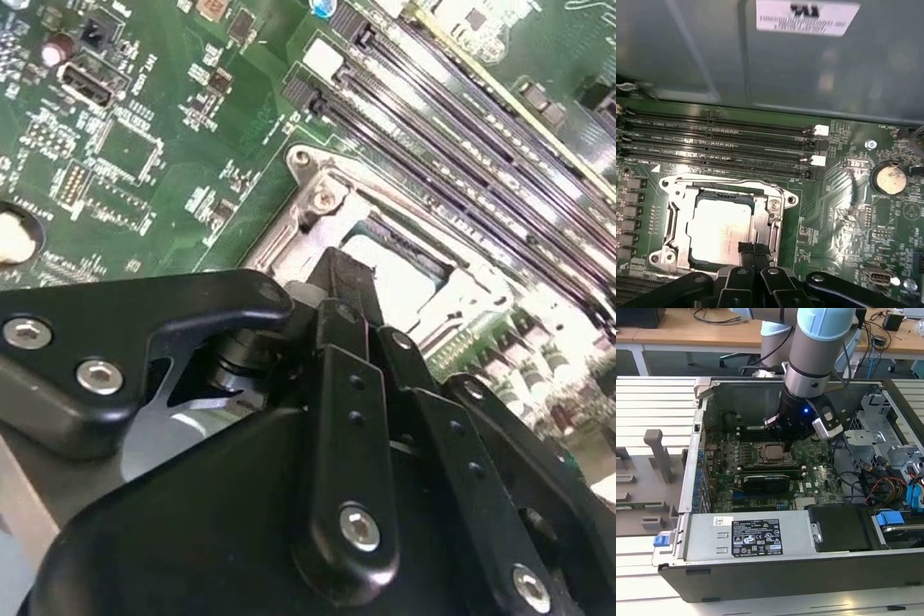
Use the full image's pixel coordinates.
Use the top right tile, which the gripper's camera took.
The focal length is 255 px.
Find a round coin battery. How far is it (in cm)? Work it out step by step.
Pixel: (887, 179)
Edge pixels: (877, 165), (897, 193)
Size in pixels = sqrt((897 - 877)**2 + (193 - 165)**2) = 34 px
Physical size ~ 2.3 cm
Depth = focal length * physical size / size in pixels = 255 * 2.3 / 34 = 17.2 cm
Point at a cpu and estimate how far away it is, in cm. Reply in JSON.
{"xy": [720, 230], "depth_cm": 17.8}
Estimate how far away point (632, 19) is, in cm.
9.5
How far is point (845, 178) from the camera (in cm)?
18.3
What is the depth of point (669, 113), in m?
0.194
